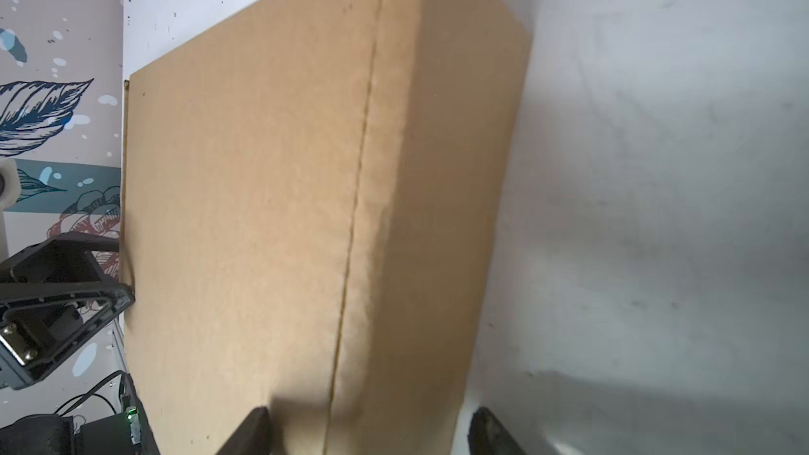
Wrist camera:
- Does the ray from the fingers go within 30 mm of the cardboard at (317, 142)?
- no
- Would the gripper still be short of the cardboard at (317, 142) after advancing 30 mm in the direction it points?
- no
